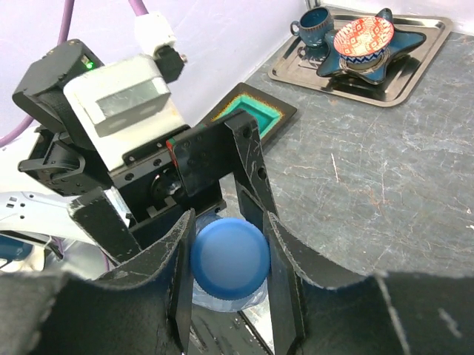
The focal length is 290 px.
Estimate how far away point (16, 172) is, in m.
0.287
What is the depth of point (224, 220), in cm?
11.9
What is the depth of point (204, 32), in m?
0.731
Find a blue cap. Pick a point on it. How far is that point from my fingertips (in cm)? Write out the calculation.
Where the fingertips would meet: at (231, 218), depth ≈ 14.9 cm
Blue cap: at (229, 251), depth ≈ 11.3 cm
Forward = object depth - fingertip depth = 11.3 - 14.9 = -3.6 cm
Right of the fingertips ≈ 0.0 cm
Down from the fingertips ≈ 0.8 cm
Total distance = √(forward² + right² + down²) = √((-3.6)² + 0.0² + 0.8²) = 3.7 cm
